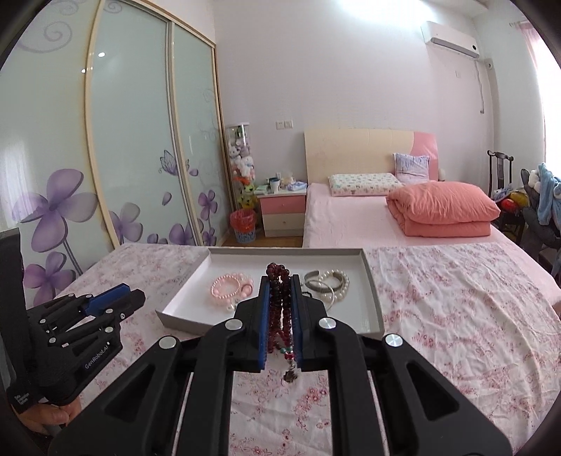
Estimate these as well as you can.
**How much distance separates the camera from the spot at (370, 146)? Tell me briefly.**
Close to 1.95 meters.

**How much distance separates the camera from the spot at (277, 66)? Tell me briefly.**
Roughly 1.81 meters.

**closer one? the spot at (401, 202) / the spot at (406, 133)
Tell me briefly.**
The spot at (401, 202) is the nearer one.

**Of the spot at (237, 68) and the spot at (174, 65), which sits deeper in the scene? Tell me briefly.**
Probably the spot at (237, 68).

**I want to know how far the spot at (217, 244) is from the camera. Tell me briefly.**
The spot at (217, 244) sits about 2.07 meters away.

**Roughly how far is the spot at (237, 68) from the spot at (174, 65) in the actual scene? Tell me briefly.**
Approximately 0.91 meters.

